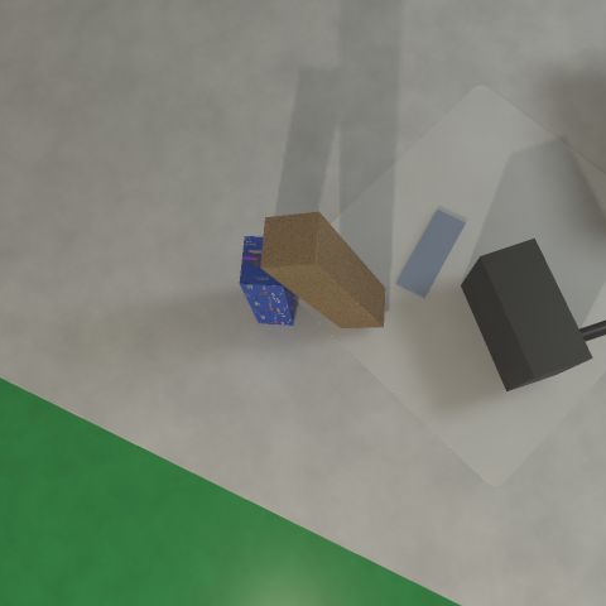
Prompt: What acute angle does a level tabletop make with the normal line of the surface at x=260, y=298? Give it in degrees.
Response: about 0°

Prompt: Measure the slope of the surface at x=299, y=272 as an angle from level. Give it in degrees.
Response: about 90°

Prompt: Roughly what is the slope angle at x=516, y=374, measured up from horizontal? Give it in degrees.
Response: about 90°

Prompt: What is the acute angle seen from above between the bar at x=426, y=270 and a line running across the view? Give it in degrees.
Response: about 60°

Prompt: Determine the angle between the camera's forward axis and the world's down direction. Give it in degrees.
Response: about 16°

